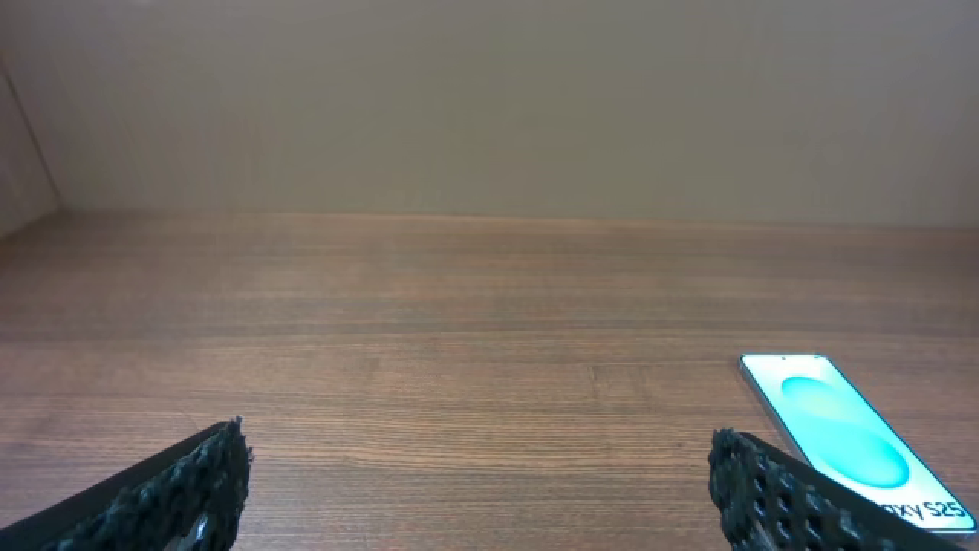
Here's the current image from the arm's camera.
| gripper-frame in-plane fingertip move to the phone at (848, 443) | 22.9 cm to the right, then 16.1 cm down |
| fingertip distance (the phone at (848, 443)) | 32.5 cm |
